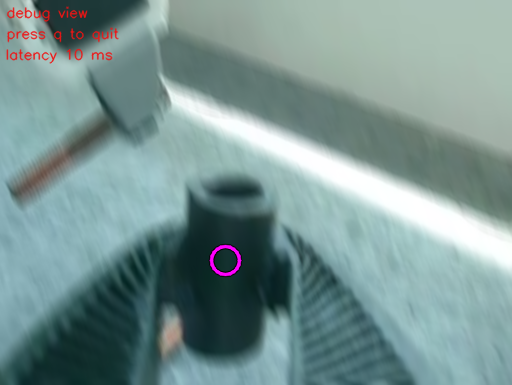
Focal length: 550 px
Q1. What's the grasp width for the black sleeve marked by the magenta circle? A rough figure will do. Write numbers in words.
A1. two centimetres

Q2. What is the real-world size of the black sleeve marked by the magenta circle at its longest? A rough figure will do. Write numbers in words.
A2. four centimetres

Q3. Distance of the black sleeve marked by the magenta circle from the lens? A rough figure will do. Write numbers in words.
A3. eleven centimetres

